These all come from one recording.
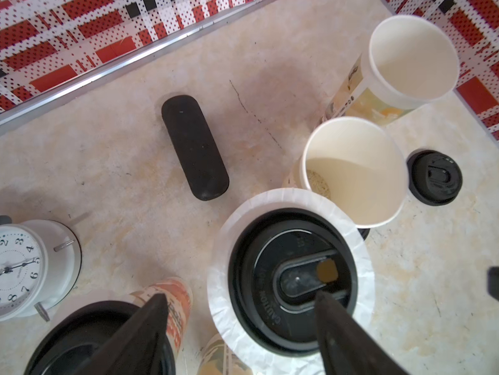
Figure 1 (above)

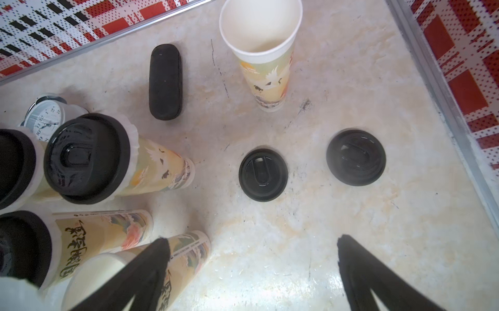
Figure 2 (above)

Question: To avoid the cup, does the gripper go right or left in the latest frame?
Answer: Right.

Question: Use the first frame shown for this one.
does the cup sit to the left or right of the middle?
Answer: Right.

